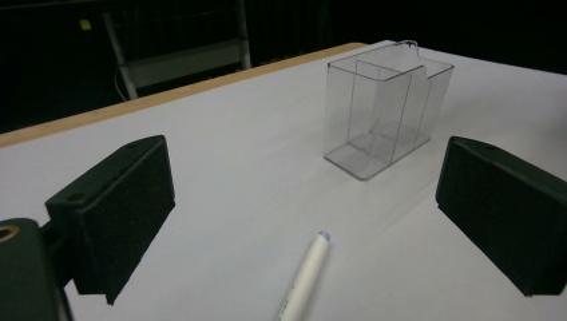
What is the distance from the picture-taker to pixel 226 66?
201.3 centimetres

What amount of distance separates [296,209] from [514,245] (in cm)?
19.6

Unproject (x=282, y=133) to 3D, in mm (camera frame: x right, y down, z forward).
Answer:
(-1, -35, 372)

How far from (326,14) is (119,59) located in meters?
1.12

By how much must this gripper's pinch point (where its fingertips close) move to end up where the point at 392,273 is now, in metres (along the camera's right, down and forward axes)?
(0.067, 0.078, 0.093)

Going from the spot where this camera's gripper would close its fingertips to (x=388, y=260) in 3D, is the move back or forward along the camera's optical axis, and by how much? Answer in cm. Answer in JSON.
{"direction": "forward", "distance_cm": 10.1}

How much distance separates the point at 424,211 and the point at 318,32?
1.60 metres

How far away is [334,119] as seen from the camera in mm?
282

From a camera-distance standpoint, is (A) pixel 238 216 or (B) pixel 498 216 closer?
(B) pixel 498 216

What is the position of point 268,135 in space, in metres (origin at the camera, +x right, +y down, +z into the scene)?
(-0.020, -0.032, 0.367)

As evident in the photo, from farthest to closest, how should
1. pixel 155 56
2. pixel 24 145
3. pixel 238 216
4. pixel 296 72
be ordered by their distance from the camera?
pixel 155 56, pixel 296 72, pixel 24 145, pixel 238 216

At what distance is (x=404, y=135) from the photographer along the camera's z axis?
29.4 cm

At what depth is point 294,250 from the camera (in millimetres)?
223

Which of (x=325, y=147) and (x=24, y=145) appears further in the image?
(x=24, y=145)

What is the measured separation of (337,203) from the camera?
263 mm

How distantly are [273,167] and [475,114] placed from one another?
0.967ft

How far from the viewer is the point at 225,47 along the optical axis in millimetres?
1938

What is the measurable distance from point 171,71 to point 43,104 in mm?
702

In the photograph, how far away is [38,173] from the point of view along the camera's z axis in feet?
1.04

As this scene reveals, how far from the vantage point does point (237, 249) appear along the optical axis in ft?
0.74

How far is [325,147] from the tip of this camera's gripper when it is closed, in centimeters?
20.2

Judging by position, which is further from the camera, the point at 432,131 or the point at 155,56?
the point at 155,56

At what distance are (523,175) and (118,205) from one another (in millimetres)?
94

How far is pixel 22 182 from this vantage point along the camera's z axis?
12.04 inches

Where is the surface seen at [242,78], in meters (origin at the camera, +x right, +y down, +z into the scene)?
(-0.086, -0.172, 0.606)

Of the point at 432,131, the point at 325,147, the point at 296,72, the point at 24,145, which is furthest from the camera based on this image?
the point at 296,72

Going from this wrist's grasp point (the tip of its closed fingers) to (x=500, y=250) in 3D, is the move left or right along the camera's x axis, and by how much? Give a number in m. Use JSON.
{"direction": "right", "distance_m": 0.045}
